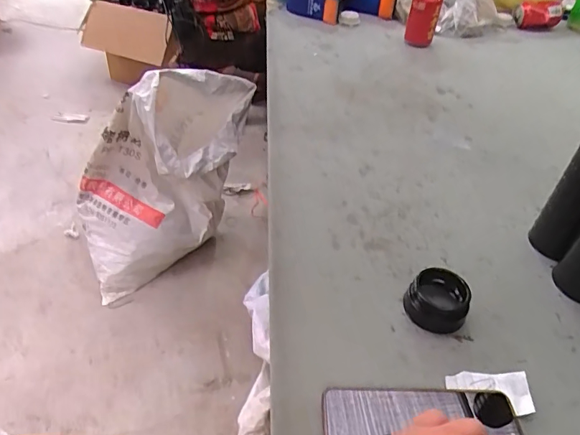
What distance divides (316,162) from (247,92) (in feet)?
2.111

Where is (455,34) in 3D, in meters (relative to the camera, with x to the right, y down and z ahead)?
(0.376, -0.415, 1.019)

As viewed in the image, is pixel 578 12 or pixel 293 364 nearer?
pixel 293 364

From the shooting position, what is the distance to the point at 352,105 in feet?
2.572

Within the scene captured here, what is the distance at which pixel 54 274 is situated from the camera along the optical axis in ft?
4.461

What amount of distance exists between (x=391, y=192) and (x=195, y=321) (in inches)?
33.12

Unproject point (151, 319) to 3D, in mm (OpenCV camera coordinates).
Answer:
(-392, 288, 1270)

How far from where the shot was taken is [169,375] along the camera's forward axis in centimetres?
113.5

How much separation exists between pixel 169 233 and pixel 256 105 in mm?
925

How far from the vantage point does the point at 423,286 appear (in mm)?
474

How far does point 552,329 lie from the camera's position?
46.7 cm

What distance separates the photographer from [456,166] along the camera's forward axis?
65.5cm

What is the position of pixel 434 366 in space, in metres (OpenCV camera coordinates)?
(0.138, 0.142, 0.427)

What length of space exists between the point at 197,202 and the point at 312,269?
0.926 m

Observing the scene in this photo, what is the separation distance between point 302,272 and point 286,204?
0.111 m

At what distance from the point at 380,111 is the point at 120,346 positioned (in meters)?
0.862

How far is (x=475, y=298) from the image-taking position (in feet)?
1.594

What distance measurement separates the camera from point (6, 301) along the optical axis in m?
1.341

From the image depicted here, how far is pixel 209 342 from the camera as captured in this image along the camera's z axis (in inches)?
48.94

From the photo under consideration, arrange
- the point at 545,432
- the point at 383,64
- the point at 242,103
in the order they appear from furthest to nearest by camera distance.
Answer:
the point at 242,103 → the point at 383,64 → the point at 545,432

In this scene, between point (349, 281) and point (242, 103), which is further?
point (242, 103)

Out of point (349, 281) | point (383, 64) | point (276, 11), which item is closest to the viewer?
point (349, 281)

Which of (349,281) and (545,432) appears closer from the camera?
(545,432)
